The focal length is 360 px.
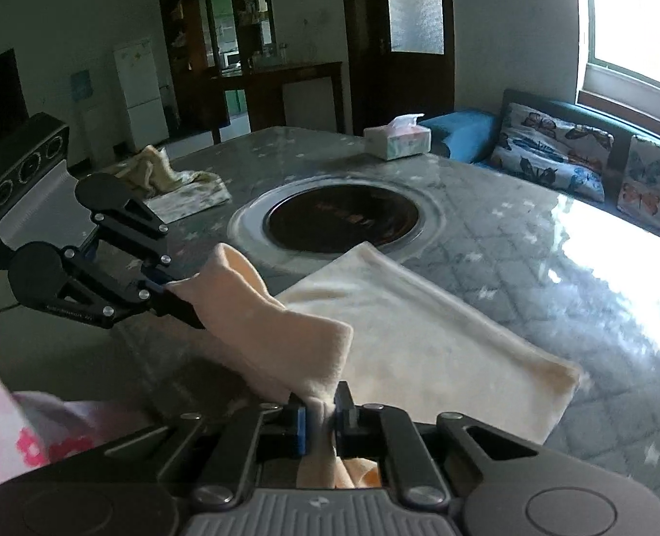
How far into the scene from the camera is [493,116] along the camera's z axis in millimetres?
1717

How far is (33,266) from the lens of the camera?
0.18 metres

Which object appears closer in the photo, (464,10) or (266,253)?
(266,253)

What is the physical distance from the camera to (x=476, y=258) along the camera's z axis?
42.1cm

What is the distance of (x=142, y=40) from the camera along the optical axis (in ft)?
10.94

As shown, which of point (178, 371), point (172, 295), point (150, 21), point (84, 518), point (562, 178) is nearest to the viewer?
point (84, 518)

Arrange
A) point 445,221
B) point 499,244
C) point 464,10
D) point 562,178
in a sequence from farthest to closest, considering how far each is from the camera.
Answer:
point 464,10 > point 562,178 > point 445,221 > point 499,244

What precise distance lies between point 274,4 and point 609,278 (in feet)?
11.01

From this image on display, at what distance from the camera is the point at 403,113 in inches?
99.63

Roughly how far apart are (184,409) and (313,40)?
3040 mm

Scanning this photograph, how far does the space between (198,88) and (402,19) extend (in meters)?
2.91

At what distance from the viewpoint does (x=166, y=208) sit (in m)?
0.61

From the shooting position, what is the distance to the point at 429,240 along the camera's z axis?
46.4 cm

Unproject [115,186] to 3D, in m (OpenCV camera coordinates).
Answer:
(-0.167, -0.068, 0.241)

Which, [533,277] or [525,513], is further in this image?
[533,277]

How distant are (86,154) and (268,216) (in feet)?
15.28

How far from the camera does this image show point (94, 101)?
3508 mm

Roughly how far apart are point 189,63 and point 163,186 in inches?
174.90

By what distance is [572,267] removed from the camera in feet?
1.30

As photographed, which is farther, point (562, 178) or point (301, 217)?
point (562, 178)

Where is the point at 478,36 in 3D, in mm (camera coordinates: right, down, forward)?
(896, -1420, 1708)

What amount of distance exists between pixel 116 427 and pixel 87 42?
5038mm

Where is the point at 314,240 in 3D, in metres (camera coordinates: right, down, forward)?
(-0.021, -0.037, 0.485)
